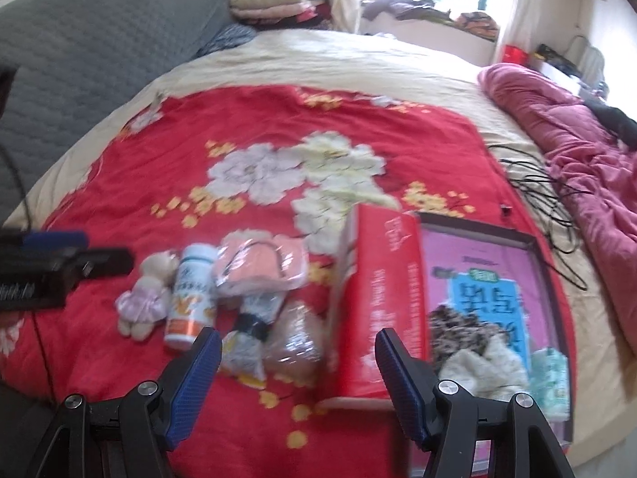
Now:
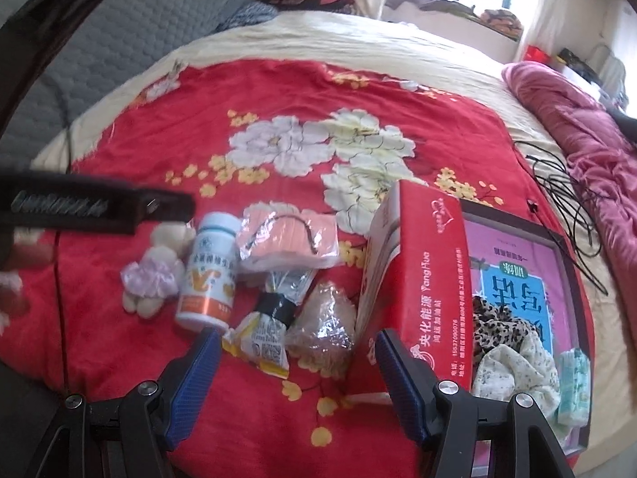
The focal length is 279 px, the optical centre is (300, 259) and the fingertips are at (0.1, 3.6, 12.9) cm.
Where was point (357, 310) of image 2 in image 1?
[325, 325]
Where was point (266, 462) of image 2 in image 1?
[249, 464]
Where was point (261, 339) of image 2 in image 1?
[239, 354]
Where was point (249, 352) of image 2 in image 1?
[229, 366]
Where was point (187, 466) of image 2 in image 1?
[180, 469]
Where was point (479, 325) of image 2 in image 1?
[443, 332]
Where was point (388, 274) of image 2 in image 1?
[346, 292]
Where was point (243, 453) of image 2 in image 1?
[228, 455]
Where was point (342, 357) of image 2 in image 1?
[311, 368]
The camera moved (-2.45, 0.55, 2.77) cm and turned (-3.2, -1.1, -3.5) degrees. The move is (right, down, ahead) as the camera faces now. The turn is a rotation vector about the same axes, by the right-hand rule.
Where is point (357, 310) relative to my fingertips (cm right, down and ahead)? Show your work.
In image 1: (325, 325)
Lens distortion: small
Corrected for the turn = (325, 325) rotated by (3.2, 1.1, 3.5) degrees = (327, 310)
Disparity in x = 327 − 357 = -30 px
Pixels from centre = 327 − 300 = 27 px
Depth = (focal length × move right − pixels from centre × move ahead) ÷ disparity = (279 × (-2.45) − 27 × 2.77) ÷ (-30) = (-683.55 − 74.79) ÷ (-30) = -758.34 ÷ (-30) = 25.3 cm
Right of the camera ≈ 5.3 cm
Down from the camera ≈ 4.8 cm
Offset = (right, down, depth) − fingertips = (5.3, 4.8, 25.3) − (0.1, 3.6, 12.9) = (5.2, 1.2, 12.4) cm
Would closing now pinch that exact spot? no
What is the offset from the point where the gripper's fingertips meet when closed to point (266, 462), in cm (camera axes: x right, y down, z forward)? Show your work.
In image 1: (249, 464)
Lens distortion: too large to triangulate
Depth by eye ≈ 17.1 cm
Right of the camera ≈ -2.7 cm
Down from the camera ≈ 15.7 cm
Offset = (right, down, depth) − fingertips = (-2.7, 15.7, 17.1) − (0.1, 3.6, 12.9) = (-2.8, 12.1, 4.2) cm
Would closing now pinch that exact spot? no
